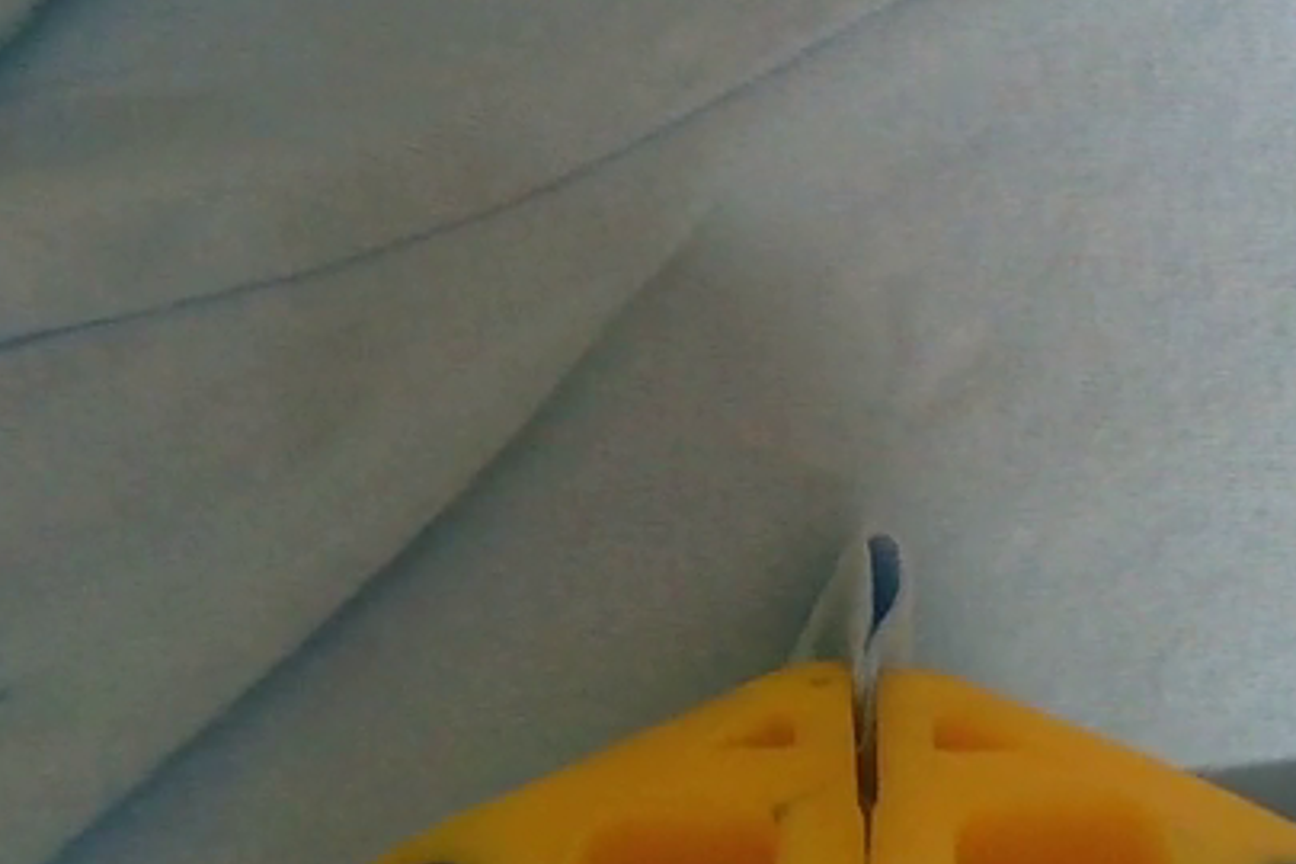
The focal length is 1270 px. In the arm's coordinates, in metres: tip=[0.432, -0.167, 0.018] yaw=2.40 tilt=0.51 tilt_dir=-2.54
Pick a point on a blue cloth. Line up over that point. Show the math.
Blue cloth: pixel (875, 603)
Spot straight below the gripper: (837, 700)
Offset right in the picture ≈ 0.002 m
Offset up in the picture ≈ 0.008 m
Picture right, in the arm's axes = (cos(yaw), sin(yaw)) = (cos(2.40), sin(2.40)) = (-0.737, 0.675)
Picture up, in the arm's axes = (-sin(yaw), cos(yaw)) = (-0.675, -0.737)
Move = offset right · picture right + offset up · picture up = 0.002 · (-0.737, 0.675) + 0.008 · (-0.675, -0.737) = (-0.007, -0.005) m
Target = tip + move = (0.432, -0.167) + (-0.007, -0.005) = (0.425, -0.172) m
Length of the move = √((-0.007)² + (-0.005)²) = 0.009 m
Lined up to begin with (within 0.02 m)? 0.009 < 0.02, so yes
